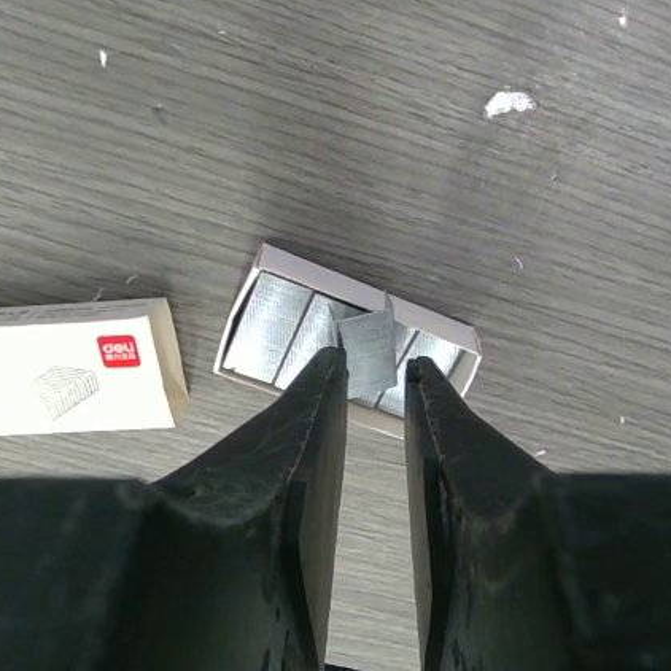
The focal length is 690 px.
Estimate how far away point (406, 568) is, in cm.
21.0
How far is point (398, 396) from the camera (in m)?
0.166
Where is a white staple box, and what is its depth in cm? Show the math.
Position in the image: (38, 369)
Edge pixels: (40, 305), (48, 432)
Apparent size = sqrt((48 - 40)^2 + (432 - 305)^2) = 127 px
Physical size ≈ 3.0 cm
Depth = focal length * physical size / apparent size = 690 * 3.0 / 127 = 16.3 cm
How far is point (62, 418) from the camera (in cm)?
15.9
